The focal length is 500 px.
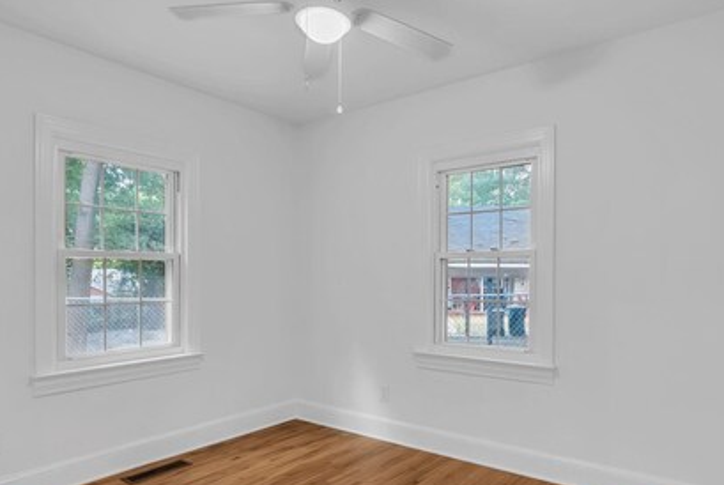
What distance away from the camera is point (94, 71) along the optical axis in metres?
3.37

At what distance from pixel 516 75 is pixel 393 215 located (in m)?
1.30

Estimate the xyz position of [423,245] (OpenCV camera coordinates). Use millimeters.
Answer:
(474, 33, 3757)

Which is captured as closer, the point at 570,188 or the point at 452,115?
the point at 570,188

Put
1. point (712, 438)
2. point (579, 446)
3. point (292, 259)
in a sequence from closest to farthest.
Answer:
1. point (712, 438)
2. point (579, 446)
3. point (292, 259)

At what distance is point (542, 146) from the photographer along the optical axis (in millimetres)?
3192

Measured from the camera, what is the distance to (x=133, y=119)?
11.6 ft

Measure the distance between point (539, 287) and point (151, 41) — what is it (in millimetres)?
2768

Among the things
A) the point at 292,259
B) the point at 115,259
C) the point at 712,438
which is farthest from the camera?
the point at 292,259

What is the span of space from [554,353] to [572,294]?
0.38 m

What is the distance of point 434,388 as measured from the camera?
3578 mm

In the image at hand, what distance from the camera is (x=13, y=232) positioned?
9.66 feet

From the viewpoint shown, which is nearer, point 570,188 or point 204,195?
point 570,188

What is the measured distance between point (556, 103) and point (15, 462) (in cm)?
381

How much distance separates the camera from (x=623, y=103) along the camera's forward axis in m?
2.89

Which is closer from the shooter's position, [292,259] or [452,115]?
[452,115]

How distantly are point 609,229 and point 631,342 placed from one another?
668 mm

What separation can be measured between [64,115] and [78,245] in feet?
2.53

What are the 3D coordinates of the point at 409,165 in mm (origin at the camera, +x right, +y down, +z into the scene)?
(376, -568, 3892)

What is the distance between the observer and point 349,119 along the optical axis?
4.31 metres

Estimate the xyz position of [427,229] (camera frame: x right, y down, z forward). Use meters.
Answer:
(0.50, -0.08, 3.74)

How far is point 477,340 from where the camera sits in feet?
11.5

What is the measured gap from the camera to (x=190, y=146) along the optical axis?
12.6ft
